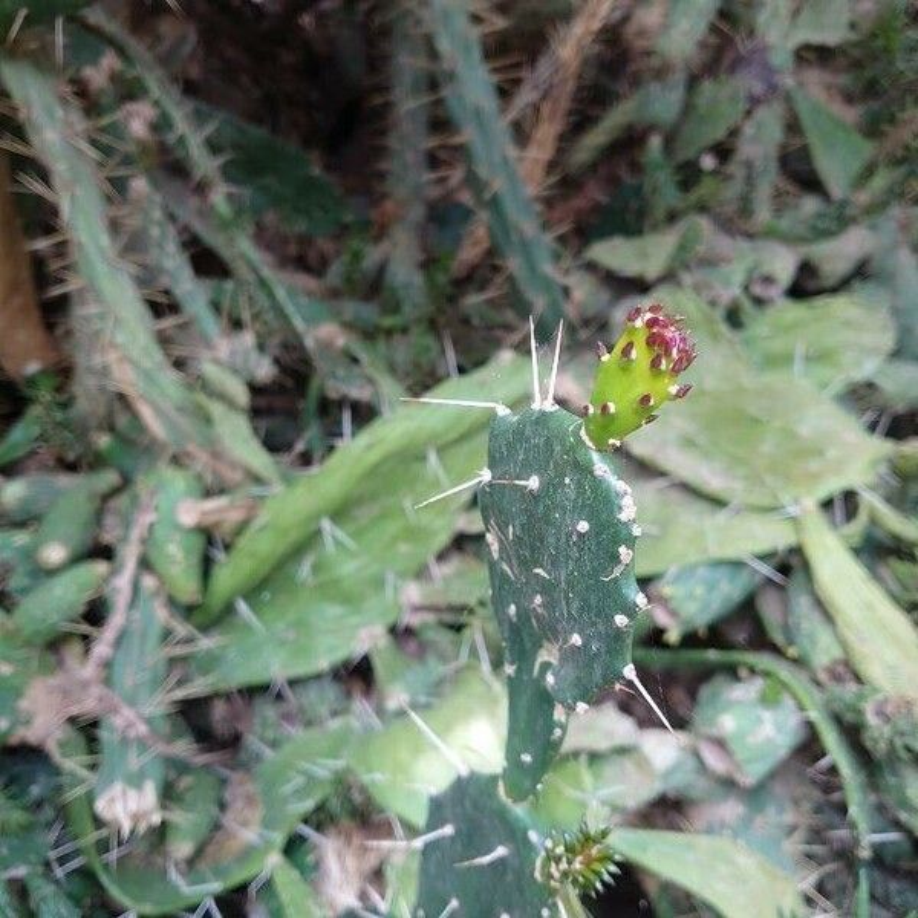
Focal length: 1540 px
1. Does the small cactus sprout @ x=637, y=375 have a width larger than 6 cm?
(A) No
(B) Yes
A
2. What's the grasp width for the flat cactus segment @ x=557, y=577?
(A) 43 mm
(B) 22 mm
A
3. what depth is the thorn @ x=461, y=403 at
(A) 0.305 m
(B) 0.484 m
B
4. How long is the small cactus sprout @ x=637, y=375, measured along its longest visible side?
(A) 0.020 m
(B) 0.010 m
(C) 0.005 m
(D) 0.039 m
D
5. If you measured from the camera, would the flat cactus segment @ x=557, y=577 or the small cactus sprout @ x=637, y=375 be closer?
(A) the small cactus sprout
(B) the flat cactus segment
A
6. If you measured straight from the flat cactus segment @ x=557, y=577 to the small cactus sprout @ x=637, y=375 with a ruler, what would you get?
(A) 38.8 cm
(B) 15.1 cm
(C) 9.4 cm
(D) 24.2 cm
C
